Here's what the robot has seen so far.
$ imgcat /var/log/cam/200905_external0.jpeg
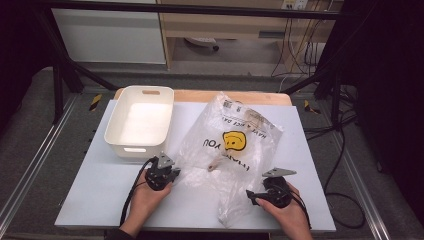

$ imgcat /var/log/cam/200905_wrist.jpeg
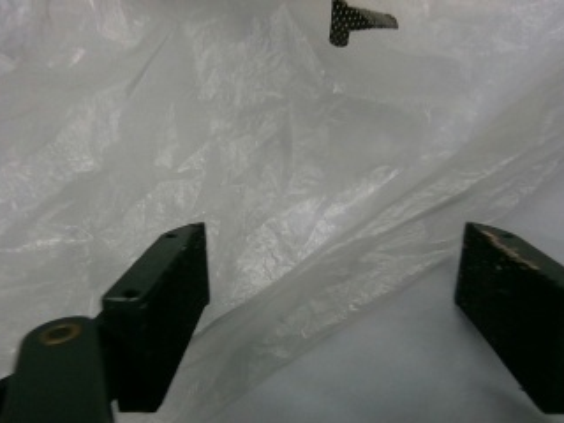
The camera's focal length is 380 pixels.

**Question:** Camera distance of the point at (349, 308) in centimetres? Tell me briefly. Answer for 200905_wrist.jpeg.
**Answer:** Roughly 11.7 cm from the viewpoint.

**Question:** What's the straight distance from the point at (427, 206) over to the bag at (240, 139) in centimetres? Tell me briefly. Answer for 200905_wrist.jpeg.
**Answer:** Just about 6.8 cm.

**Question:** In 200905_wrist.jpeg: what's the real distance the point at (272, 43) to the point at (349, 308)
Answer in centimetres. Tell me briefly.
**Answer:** Around 10.5 cm, point to point.

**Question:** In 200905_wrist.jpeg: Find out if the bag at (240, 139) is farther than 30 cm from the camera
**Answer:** No.

